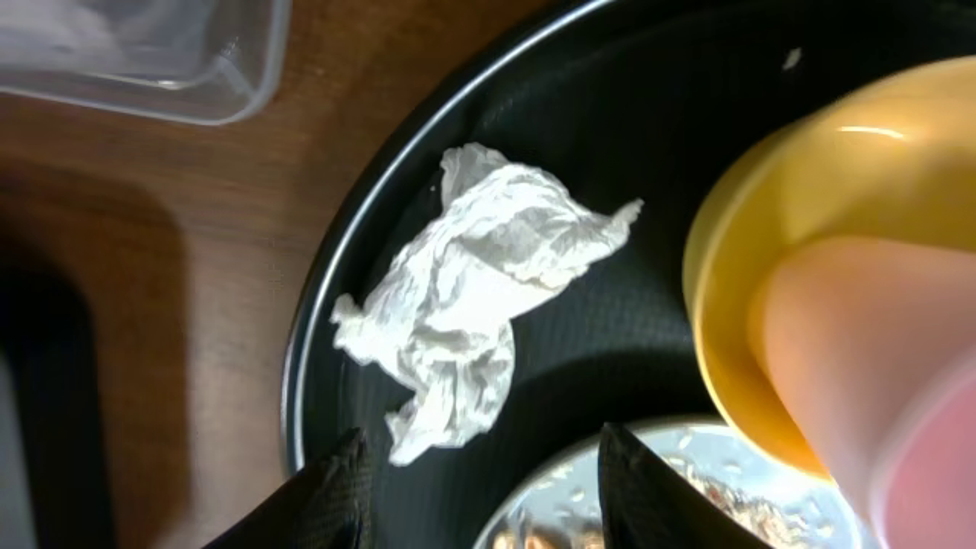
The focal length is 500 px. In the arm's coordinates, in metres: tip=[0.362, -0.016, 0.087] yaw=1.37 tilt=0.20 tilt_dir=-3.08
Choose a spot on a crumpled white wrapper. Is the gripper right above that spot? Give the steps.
Crumpled white wrapper: at (481, 298)
Spot straight below the gripper: (498, 323)
Error right in the image ≈ -0.005 m
Error up in the image ≈ 0.009 m
Image right, in the arm's axes = (cos(yaw), sin(yaw)) = (cos(1.37), sin(1.37)) = (0.199, 0.980)
Image up, in the arm's axes = (-sin(yaw), cos(yaw)) = (-0.980, 0.199)
Move = error right × image right + error up × image up = -0.005 × (0.199, 0.980) + 0.009 × (-0.980, 0.199) = (-0.010, -0.003) m
Target = tip + move = (0.362, -0.016) + (-0.010, -0.003) = (0.352, -0.019) m
Distance to move = √((-0.010)² + (-0.003)²) = 0.010 m
Lined up (within 0.02 m)? 0.010 < 0.02, so yes
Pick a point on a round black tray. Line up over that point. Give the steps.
Round black tray: at (641, 105)
Spot straight below the gripper: (498, 323)
Error right in the image ≈ 0.046 m
Error up in the image ≈ 0.070 m
Image right, in the arm's axes = (cos(yaw), sin(yaw)) = (cos(1.37), sin(1.37)) = (0.199, 0.980)
Image up, in the arm's axes = (-sin(yaw), cos(yaw)) = (-0.980, 0.199)
Move = error right × image right + error up × image up = 0.046 × (0.199, 0.980) + 0.070 × (-0.980, 0.199) = (-0.059, 0.059) m
Target = tip + move = (0.362, -0.016) + (-0.059, 0.059) = (0.303, 0.043) m
Distance to move = √((-0.059)² + 0.059²) = 0.083 m
Lined up before the move (within 0.02 m)? 0.083 ≥ 0.02, so no
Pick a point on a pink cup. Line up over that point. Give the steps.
Pink cup: at (870, 351)
Spot straight below the gripper: (498, 323)
Error right in the image ≈ 0.084 m
Error up in the image ≈ 0.013 m, after correcting for the viewing angle (in raw pixels, the point is below the landing spot)
Image right, in the arm's axes = (cos(yaw), sin(yaw)) = (cos(1.37), sin(1.37)) = (0.199, 0.980)
Image up, in the arm's axes = (-sin(yaw), cos(yaw)) = (-0.980, 0.199)
Move = error right × image right + error up × image up = 0.084 × (0.199, 0.980) + 0.013 × (-0.980, 0.199) = (0.004, 0.085) m
Target = tip + move = (0.362, -0.016) + (0.004, 0.085) = (0.366, 0.069) m
Distance to move = √(0.004² + 0.085²) = 0.085 m
Lined up before the move (within 0.02 m)? 0.085 ≥ 0.02, so no
